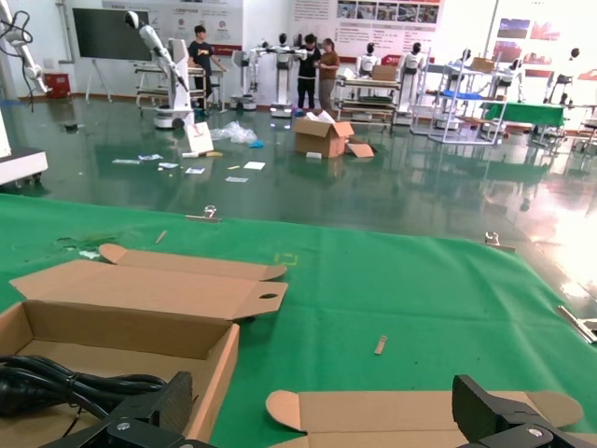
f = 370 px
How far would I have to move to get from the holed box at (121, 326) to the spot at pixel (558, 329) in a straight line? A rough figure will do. approx. 2 feet
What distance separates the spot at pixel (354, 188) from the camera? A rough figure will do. approx. 11 feet
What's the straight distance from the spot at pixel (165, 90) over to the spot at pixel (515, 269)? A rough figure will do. approx. 20 feet
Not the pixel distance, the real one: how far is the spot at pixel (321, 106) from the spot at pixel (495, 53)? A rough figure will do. approx. 9 feet
